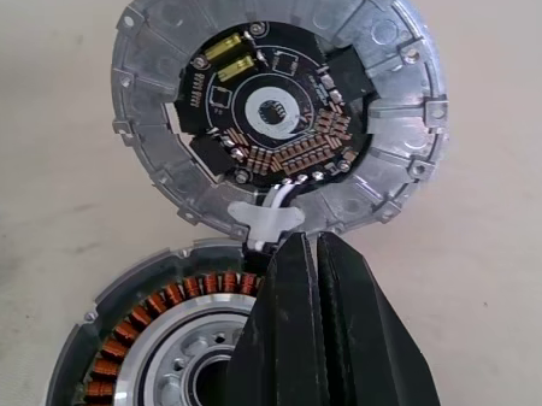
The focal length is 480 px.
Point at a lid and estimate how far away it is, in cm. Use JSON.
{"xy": [281, 104], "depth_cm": 13.3}
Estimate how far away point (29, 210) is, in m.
0.198
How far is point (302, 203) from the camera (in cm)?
14.6
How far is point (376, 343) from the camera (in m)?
0.068
